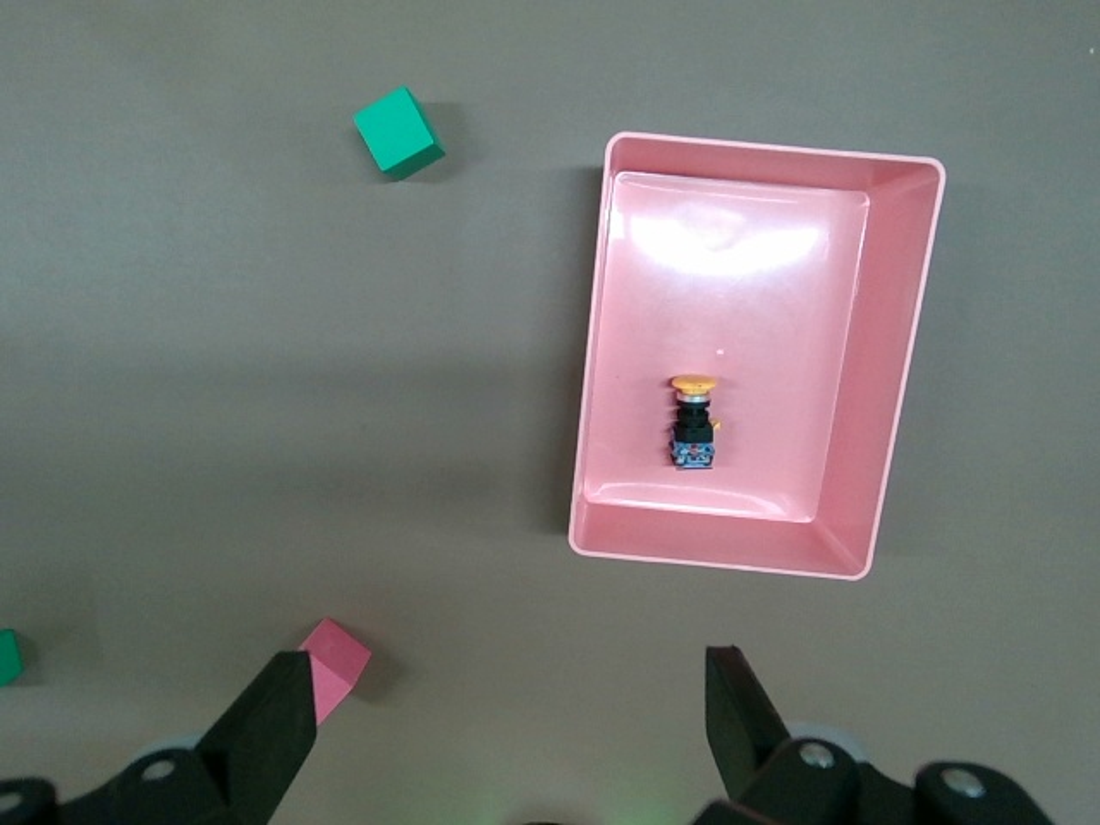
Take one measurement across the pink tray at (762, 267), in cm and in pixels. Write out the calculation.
Physical size ≈ 32.1 cm
Edges: (736, 567), (777, 146)
Apparent size = sqrt((777 - 736)^2 + (567 - 146)^2) = 423 px
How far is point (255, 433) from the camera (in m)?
0.63
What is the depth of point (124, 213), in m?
0.59
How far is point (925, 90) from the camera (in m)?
0.54
